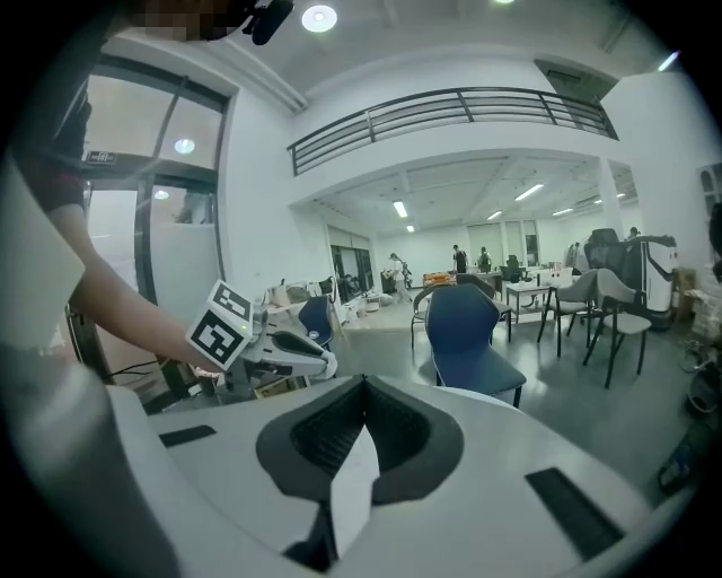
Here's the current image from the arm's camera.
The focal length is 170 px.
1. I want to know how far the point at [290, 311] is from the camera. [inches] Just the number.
84.6
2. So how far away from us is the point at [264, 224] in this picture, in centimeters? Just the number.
250.3
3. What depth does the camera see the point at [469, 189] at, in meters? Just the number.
3.506
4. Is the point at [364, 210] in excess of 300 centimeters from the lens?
Yes
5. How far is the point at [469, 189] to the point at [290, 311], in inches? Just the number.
187.5
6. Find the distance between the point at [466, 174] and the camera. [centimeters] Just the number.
283.4
